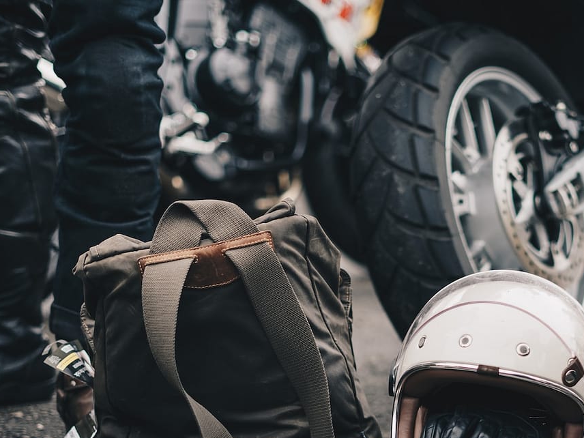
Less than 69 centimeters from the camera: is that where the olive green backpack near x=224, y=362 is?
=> no
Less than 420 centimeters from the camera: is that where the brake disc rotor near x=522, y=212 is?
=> yes
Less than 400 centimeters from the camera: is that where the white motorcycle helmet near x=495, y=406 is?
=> yes
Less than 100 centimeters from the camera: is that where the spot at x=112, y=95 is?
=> no
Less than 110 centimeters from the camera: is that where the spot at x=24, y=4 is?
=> no
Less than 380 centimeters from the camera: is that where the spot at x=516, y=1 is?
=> yes
